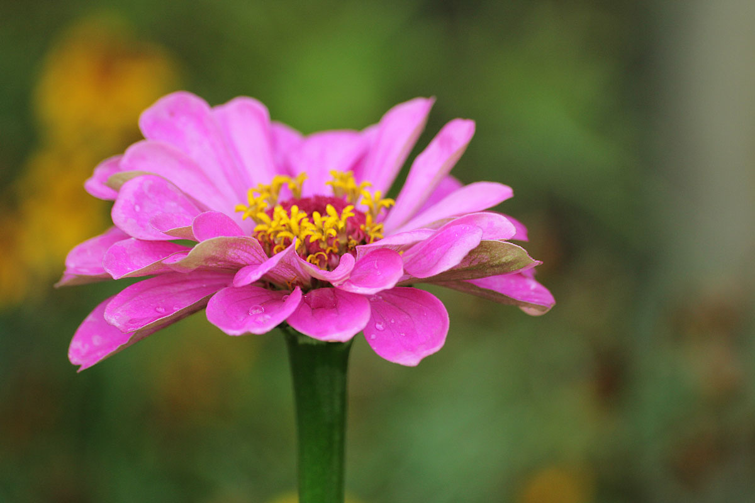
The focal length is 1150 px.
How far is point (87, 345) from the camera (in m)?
0.146
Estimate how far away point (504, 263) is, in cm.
14.0
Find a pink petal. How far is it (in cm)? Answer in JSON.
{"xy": [112, 337], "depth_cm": 14.7}
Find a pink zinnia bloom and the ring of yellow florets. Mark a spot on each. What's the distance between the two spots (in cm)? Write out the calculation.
Pink zinnia bloom: at (293, 231), depth ≈ 16.0 cm
Ring of yellow florets: at (316, 218), depth ≈ 15.9 cm
Difference across the image ≈ 0.4 cm
Depth difference = 16.0 − 15.9 = 0.1 cm
Distance = √(difference across the image² + depth difference²) = √(0.4² + 0.1²) = 0.4 cm
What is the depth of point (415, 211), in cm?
17.0
